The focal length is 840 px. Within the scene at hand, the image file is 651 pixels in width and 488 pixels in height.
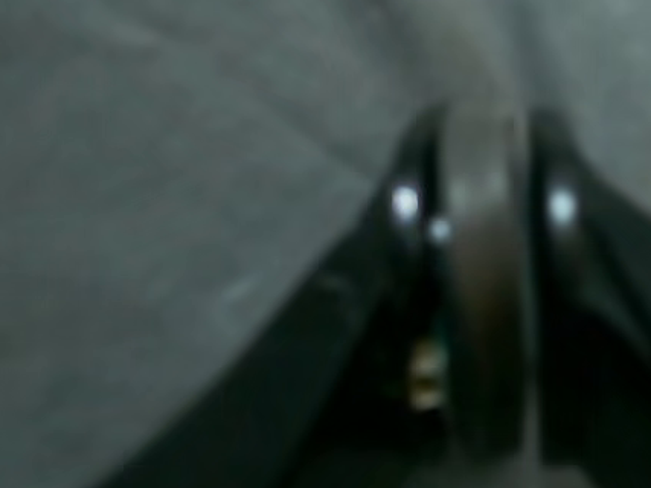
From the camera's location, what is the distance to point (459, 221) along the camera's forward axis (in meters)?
0.09

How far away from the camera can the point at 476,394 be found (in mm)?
95

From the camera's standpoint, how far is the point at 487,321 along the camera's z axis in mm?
93

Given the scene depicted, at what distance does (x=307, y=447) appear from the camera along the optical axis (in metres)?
0.07

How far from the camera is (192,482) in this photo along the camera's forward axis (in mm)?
64
